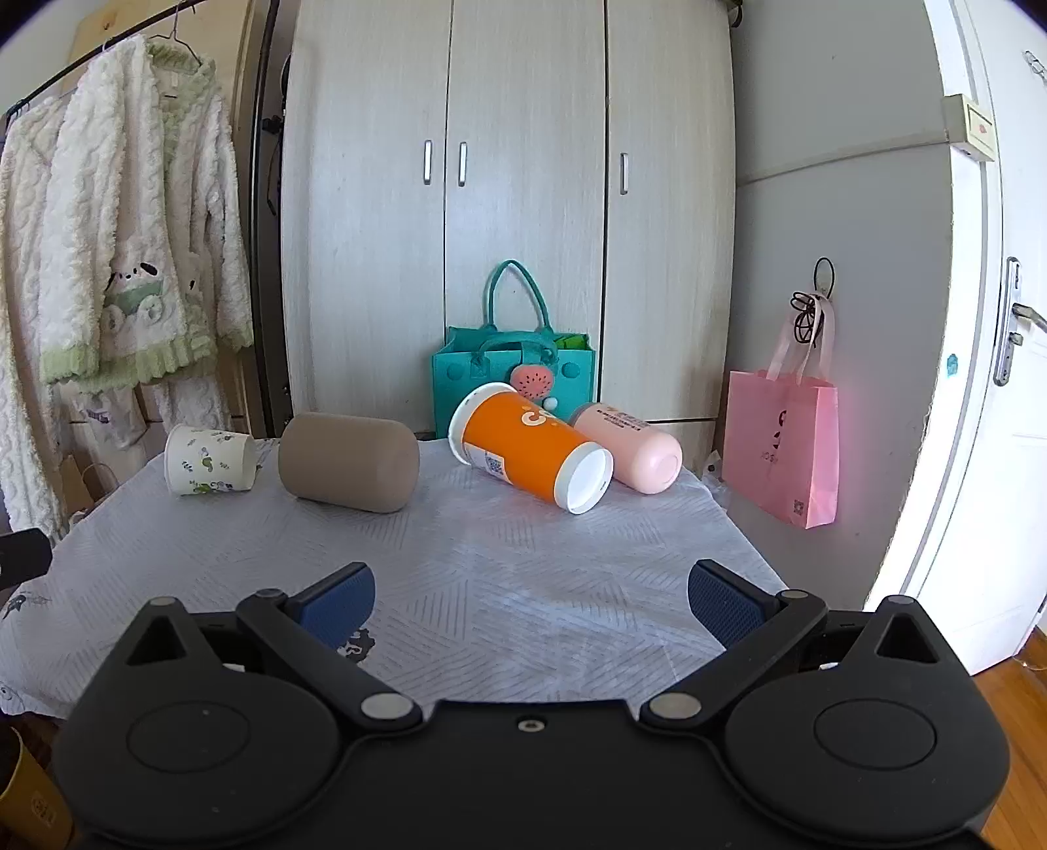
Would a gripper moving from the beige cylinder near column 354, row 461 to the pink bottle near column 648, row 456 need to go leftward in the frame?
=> no
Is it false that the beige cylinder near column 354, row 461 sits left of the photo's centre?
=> no
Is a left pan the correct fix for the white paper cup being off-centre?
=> yes
